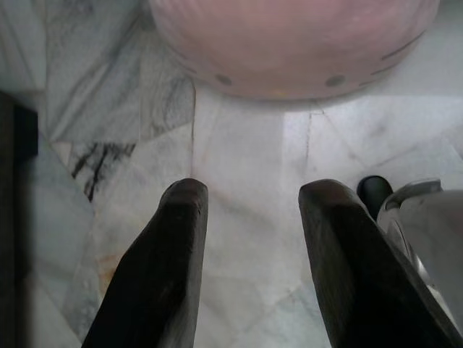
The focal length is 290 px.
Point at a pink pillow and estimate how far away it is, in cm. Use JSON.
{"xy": [289, 43], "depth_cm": 38.8}
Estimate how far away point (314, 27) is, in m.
0.36
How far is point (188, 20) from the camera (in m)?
0.40
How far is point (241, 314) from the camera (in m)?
0.67
